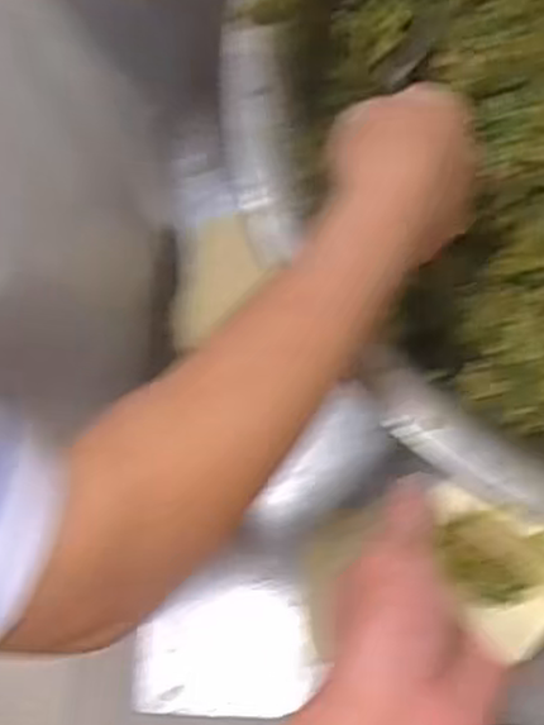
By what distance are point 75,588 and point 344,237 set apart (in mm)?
187

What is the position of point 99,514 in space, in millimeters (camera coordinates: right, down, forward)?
(-64, 57, 345)

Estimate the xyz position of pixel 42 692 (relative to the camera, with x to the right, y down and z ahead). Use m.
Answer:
(-0.367, 0.533, 1.478)

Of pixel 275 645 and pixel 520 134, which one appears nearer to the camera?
pixel 520 134

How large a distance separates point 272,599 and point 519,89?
1.308 ft

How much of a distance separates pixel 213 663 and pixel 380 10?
18.11 inches

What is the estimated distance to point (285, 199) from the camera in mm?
525

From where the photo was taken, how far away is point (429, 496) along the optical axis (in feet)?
1.58

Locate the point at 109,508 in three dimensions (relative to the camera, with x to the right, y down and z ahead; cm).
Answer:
(-6.1, 5.5, 34.6)

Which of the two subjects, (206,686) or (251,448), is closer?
(251,448)

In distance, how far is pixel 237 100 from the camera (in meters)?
0.54

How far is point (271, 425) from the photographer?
395mm

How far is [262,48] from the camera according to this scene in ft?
1.79

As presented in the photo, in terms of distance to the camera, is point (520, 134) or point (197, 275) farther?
point (197, 275)

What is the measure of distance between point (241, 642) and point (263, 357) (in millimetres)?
348

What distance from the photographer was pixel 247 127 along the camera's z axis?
541mm

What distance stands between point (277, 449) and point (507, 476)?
5.78 inches

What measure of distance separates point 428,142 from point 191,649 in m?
0.41

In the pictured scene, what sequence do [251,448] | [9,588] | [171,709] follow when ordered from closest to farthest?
[9,588], [251,448], [171,709]

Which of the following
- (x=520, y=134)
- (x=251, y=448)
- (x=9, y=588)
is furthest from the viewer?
(x=520, y=134)

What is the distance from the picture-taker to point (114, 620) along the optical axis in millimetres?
363

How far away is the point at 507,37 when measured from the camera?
570 millimetres

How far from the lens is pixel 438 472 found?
0.48m
